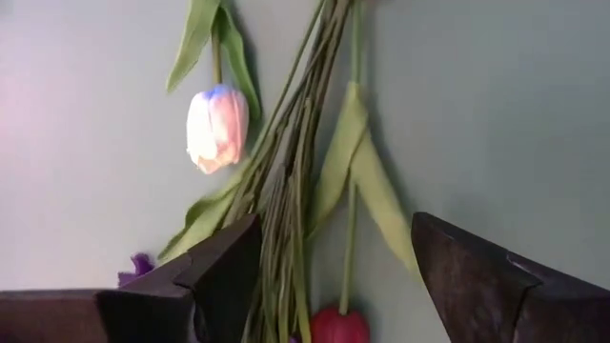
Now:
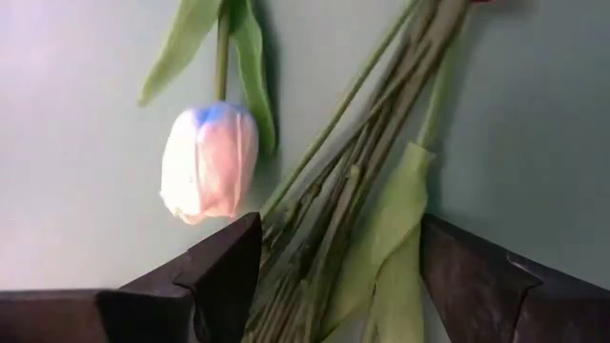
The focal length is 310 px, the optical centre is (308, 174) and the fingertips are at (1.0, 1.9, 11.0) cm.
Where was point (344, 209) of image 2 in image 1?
[306, 128]
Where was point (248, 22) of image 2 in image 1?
[232, 33]
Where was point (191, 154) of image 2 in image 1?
[206, 118]
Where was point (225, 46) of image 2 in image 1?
[218, 50]
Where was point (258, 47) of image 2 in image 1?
[240, 46]
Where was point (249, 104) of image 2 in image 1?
[239, 86]
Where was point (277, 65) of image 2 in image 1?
[255, 61]
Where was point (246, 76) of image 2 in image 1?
[235, 67]
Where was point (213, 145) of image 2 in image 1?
[220, 110]
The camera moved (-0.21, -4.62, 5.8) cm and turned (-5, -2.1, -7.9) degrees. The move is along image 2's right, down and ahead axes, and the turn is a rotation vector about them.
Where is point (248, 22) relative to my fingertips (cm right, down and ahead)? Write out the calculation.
In image 1: (232, 33)
Lens distortion: small
Corrected for the turn = (232, 33) rotated by (5, 2.1, 7.9) degrees = (263, -9)
Shift in y = -9 − 22 = -31 px
Pixels from centre = -9 − 174 = -183 px
Depth = (focal length × move down − pixels from centre × move ahead) / shift = (310 × (-4.62) − (-183) × 5.8) / (-31) = (-1432.2 − (-1061.4)) / (-31) = -370.8 / (-31) = 12.0 cm
Right of the camera = (x − centre x) × depth / focal length = (248 − 308) × 12.0 / 310 = -2.3 cm
Down from the camera = (y − centre y) × depth / focal length = (22 − 174) × 12.0 / 310 = -5.9 cm
From the fingertips = (right, down, depth) − fingertips = (-2.3, -5.9, 12.0) − (1.0, 1.9, 11.0) = (-3.3, -7.8, 1.0) cm
Would closing now pinch that exact spot? no
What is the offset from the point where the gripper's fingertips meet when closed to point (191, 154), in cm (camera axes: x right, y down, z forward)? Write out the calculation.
In image 1: (206, 118)
Lens distortion: small
Corrected for the turn = (206, 118) rotated by (5, 2.1, 7.9) degrees = (227, 77)
Shift in y = 77 − 154 = -77 px
Pixels from centre = 77 − 174 = -97 px
Depth = (focal length × move down − pixels from centre × move ahead) / shift = (310 × (-4.62) − (-97) × 5.8) / (-77) = (-1432.2 − (-562.6)) / (-77) = -869.6 / (-77) = 11.3 cm
Right of the camera = (x − centre x) × depth / focal length = (191 − 308) × 11.3 / 310 = -4.3 cm
Down from the camera = (y − centre y) × depth / focal length = (154 − 174) × 11.3 / 310 = -0.7 cm
From the fingertips = (right, down, depth) − fingertips = (-4.3, -0.7, 11.3) − (1.0, 1.9, 11.0) = (-5.3, -2.6, 0.3) cm
Would closing now pinch that exact spot? no
